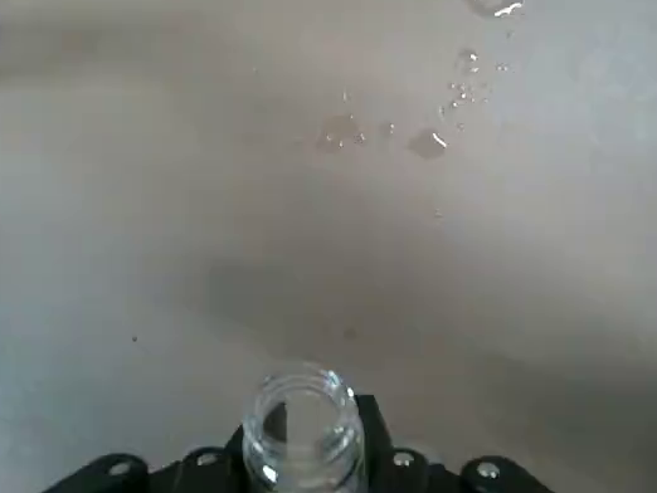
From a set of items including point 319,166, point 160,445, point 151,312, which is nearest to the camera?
point 160,445

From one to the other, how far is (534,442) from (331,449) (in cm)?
18.9

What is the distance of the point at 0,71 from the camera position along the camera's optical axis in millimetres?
333

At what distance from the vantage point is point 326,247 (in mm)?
292

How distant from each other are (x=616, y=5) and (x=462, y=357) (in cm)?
26.6

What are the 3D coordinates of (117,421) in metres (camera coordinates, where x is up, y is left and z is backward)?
(-0.097, 0.116, -0.270)

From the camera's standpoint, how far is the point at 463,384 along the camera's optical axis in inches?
10.55

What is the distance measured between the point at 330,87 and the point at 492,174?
0.388 ft

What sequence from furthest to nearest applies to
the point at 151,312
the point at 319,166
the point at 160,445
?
the point at 319,166 > the point at 151,312 > the point at 160,445

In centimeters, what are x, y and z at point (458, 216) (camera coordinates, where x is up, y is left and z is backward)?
(1.8, -7.9, -29.4)

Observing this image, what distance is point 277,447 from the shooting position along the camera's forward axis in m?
0.119

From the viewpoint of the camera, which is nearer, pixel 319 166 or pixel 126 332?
pixel 126 332

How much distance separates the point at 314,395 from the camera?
5.08 inches

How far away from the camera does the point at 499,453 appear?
0.258m

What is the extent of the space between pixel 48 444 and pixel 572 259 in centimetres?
31.6

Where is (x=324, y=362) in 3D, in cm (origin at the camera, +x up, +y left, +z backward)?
(-6.6, 0.2, -27.4)

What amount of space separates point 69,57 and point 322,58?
0.556 ft

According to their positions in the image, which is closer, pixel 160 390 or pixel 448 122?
pixel 160 390

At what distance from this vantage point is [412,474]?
101 millimetres

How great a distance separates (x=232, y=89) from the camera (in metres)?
0.323

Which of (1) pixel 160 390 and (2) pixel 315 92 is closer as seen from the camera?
(1) pixel 160 390

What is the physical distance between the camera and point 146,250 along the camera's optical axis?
29.6cm

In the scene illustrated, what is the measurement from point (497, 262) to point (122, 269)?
223 mm
